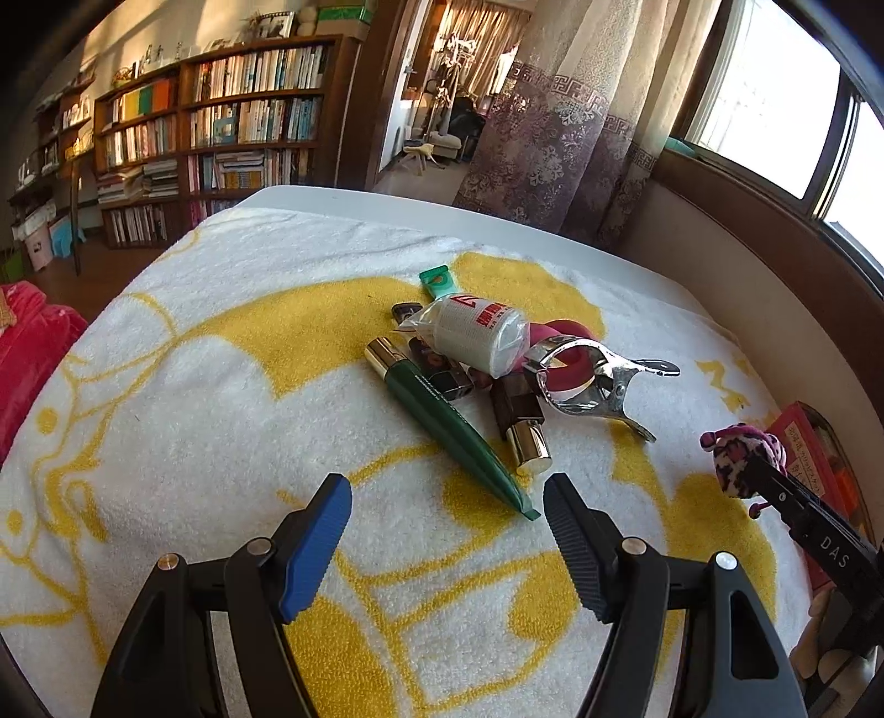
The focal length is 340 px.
[request] How much is the width of the wrapped white roll? Roughly is fine.
[reply] Approx. 36 mm.
[request] Measure the straight-line distance from the bookshelf near (221, 138) to the metal clamp near (603, 381). Roughly is fine.
[reply] Approx. 1800 mm.
[request] Guess the length of the wrapped white roll. Roughly is fine.
[reply] Approx. 64 mm.
[request] How much distance separates the camera from the green tube? Roughly is fine.
[reply] Approx. 154 mm.
[request] What's the depth to the metal clamp? Roughly is fine.
[reply] Approx. 177 mm.
[request] Of the two, the bookshelf and the gold-capped lipstick, which one is farther back?
[reply] The bookshelf.
